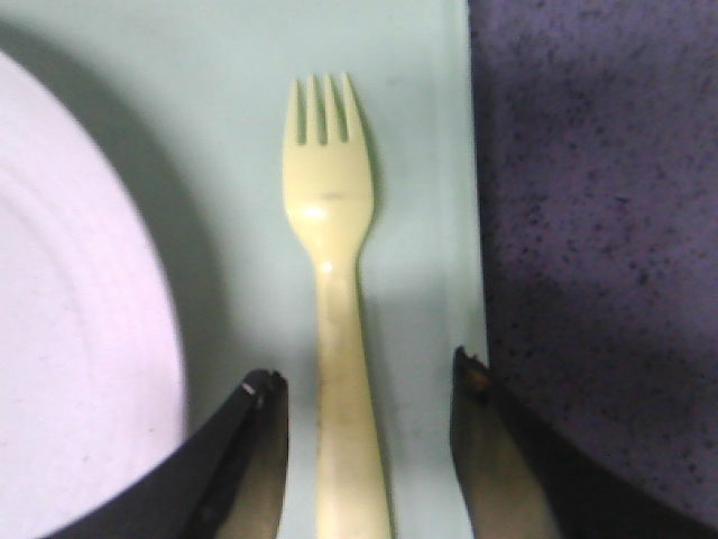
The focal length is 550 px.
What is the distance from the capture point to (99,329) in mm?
163

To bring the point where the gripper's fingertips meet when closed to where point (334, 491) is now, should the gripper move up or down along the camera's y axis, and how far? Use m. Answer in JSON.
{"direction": "down", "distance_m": 0.035}

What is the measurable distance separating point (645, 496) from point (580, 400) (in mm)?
98

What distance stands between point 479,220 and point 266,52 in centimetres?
8.3

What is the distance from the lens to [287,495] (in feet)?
0.536

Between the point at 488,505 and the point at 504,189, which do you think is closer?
the point at 488,505

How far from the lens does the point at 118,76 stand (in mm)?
172

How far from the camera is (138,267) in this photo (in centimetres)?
14.7

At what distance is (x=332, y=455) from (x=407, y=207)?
7.6 centimetres

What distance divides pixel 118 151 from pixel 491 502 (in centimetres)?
14.5

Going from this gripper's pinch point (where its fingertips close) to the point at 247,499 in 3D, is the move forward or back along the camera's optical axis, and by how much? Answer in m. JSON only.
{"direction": "back", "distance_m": 0.031}

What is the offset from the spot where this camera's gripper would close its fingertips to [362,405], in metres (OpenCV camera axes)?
(-0.001, 0.011, 0.042)

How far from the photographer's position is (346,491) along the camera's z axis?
15.8 cm

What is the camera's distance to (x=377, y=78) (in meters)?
0.168

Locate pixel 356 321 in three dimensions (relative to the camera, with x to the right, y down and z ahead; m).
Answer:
(0.000, 0.019, 0.162)

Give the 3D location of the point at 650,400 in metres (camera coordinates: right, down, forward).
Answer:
(0.084, 0.041, 0.160)

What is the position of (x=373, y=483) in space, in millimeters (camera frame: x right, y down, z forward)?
(5, 64, 157)

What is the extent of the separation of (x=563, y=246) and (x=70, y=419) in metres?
0.154

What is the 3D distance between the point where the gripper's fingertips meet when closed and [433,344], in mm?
51

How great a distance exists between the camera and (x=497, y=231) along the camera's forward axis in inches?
6.52

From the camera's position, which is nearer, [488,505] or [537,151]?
[488,505]

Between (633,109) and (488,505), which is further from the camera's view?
(633,109)

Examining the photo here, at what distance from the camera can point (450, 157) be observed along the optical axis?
0.164 m

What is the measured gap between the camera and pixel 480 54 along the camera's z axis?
0.169 metres

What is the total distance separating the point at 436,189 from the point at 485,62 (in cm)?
4.2
